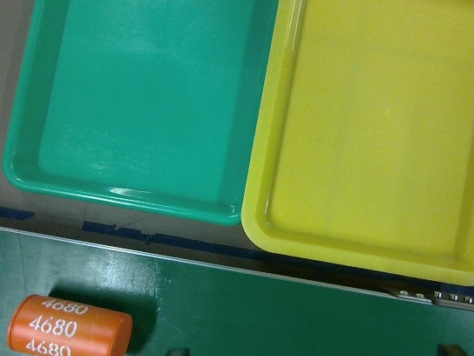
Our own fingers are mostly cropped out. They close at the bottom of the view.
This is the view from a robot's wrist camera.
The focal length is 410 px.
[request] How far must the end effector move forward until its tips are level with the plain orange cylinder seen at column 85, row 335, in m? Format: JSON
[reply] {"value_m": 0.155}
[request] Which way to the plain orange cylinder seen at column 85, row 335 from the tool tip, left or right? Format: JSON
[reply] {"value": "left"}
